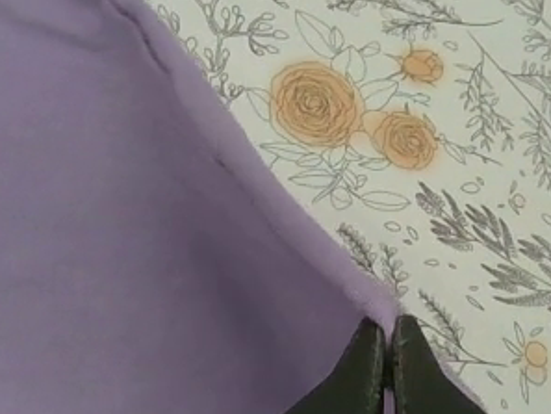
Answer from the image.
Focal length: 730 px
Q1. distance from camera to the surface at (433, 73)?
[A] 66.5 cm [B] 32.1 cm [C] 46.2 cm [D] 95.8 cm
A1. B

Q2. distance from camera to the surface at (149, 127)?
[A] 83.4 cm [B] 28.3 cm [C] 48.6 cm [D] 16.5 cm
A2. B

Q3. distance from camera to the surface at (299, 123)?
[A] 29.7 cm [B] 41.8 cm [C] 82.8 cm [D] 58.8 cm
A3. A

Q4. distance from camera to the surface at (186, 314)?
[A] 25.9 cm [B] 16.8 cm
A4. A

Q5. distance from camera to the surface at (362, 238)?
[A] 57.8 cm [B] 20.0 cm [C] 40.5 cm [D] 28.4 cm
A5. D

